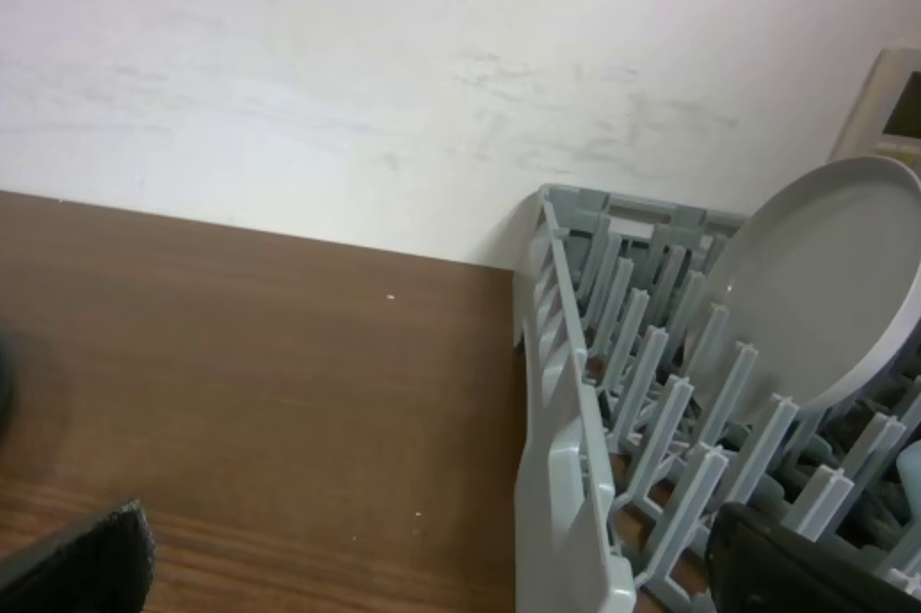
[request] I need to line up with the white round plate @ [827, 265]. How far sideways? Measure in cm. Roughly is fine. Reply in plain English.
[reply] The left/right displacement of the white round plate @ [827, 265] relative to the tool tip is 26 cm to the right.
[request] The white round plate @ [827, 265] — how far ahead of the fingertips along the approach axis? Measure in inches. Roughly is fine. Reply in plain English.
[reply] In the gripper's forward direction, the gap from the tips to the white round plate @ [827, 265] measures 11 in.
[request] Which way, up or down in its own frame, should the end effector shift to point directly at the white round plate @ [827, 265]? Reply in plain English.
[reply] In the end effector's frame, the vertical direction toward the white round plate @ [827, 265] is down.
